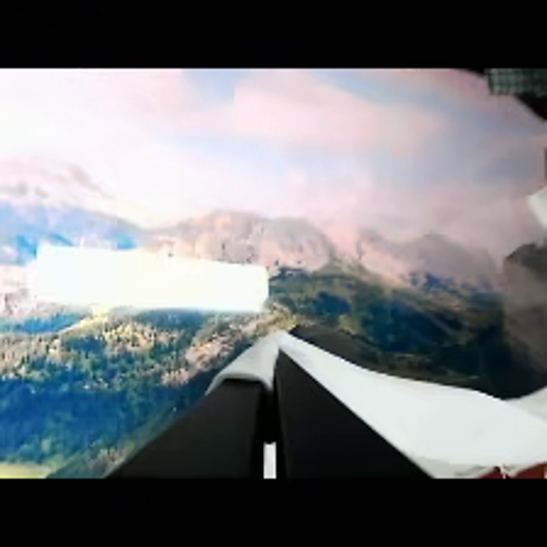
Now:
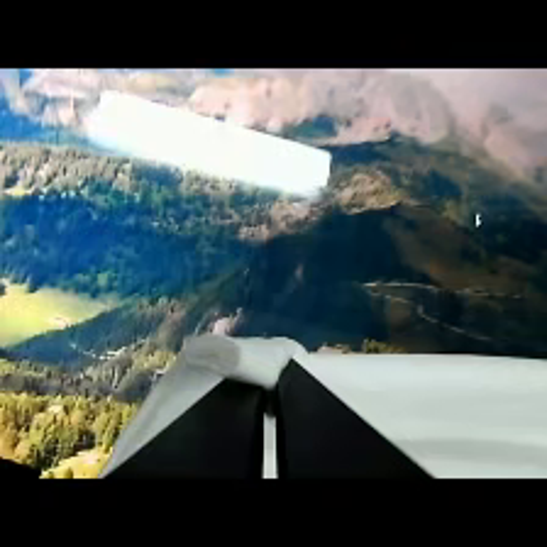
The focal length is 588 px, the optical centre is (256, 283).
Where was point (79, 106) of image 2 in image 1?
[9, 298]
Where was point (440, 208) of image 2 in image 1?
[334, 323]
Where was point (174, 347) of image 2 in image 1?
hidden
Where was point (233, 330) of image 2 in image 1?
hidden
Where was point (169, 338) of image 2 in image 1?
hidden
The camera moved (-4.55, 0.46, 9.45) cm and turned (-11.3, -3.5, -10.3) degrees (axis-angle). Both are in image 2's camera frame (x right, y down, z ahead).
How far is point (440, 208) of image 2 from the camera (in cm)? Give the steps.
Match in image 1: (334, 323)
Lens distortion: small
Without the rotation = (334, 323) rotated by (11.3, 3.5, 10.3) degrees = (373, 224)
Disparity in x = 373 - 440 = -67 px
Pixels from centre = 373 - 256 = 117 px
Depth = (focal length * move right - pixels from centre * move ahead) / disparity = (588 * (-4.55) - 117 * 9.45) / (-67) = (-2675.4 - 1105.65) / (-67) = -3781.05 / (-67) = 56.4 cm
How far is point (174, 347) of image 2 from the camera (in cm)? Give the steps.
Match in image 1: hidden, so can't triangulate
Depth by eye: about 44.7 cm
